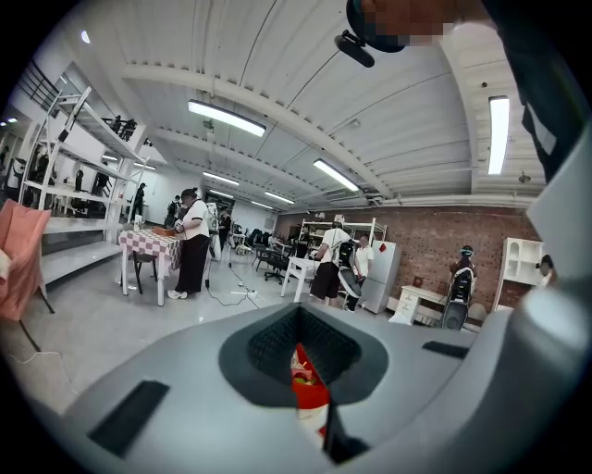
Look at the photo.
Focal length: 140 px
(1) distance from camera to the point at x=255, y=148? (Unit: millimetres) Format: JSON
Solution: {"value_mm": 2656}
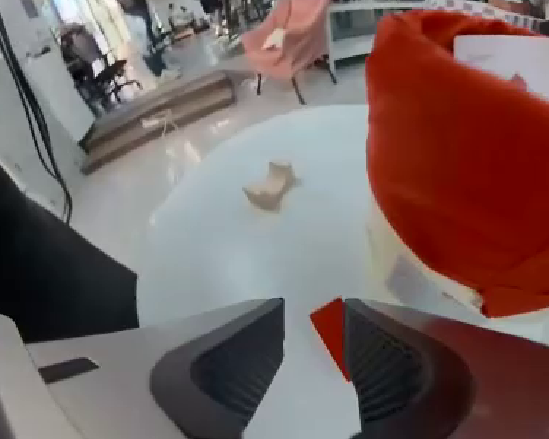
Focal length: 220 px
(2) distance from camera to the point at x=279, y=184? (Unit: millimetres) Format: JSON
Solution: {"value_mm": 276}
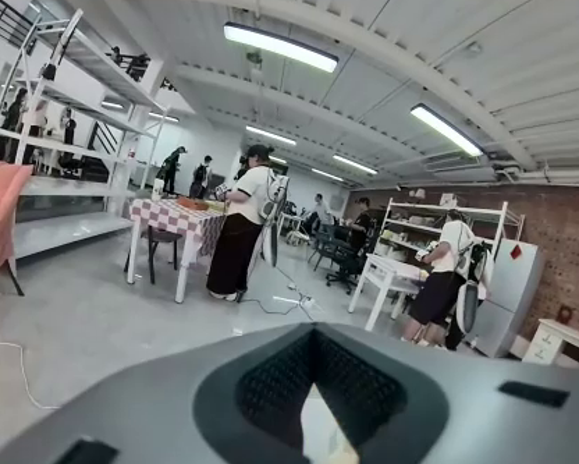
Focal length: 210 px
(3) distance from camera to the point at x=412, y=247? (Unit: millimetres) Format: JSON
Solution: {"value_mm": 3388}
